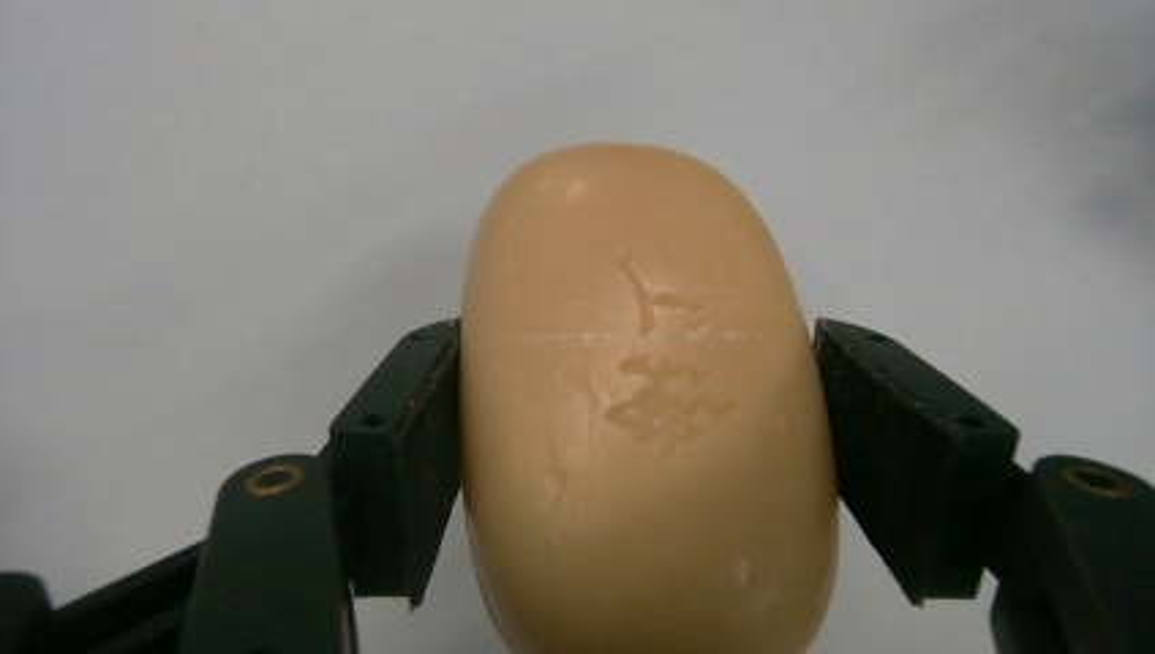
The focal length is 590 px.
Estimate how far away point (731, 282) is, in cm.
8.8
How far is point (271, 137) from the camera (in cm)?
19.4
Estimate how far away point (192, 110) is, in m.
0.198
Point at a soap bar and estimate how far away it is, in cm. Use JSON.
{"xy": [646, 456], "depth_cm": 7.5}
